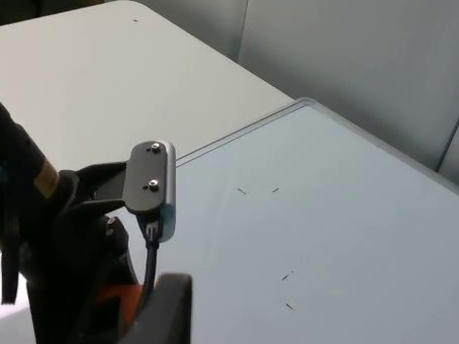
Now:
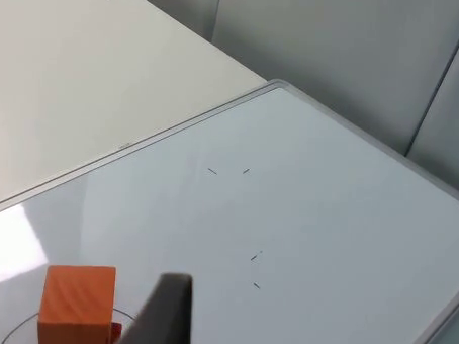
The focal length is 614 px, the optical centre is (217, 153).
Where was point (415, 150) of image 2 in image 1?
[446, 166]
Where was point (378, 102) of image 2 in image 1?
[407, 118]
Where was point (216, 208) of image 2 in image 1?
[246, 228]
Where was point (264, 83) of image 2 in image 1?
[291, 102]
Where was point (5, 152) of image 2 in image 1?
hidden
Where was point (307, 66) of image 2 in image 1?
[334, 83]
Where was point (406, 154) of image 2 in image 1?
[438, 170]
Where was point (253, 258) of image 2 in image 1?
[284, 278]
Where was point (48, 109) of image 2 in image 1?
[79, 133]
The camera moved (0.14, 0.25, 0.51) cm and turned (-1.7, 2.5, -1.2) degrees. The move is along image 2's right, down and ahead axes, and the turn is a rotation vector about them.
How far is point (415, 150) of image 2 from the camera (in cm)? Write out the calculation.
Same point in image 1: (446, 166)
Lens distortion: small
Corrected for the turn = (446, 166) rotated by (1.7, -2.5, 1.2) degrees = (416, 152)
Disparity in y = 152 - 150 = 2 px, too small to triangulate
Depth by eye ≈ 83.4 cm
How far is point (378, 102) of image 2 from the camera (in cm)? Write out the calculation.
Same point in image 1: (407, 118)
Lens distortion: small
Corrected for the turn = (407, 118) rotated by (1.7, -2.5, 1.2) degrees = (379, 104)
Disparity in y = 104 - 102 = 2 px, too small to triangulate
Depth by eye ≈ 85.1 cm
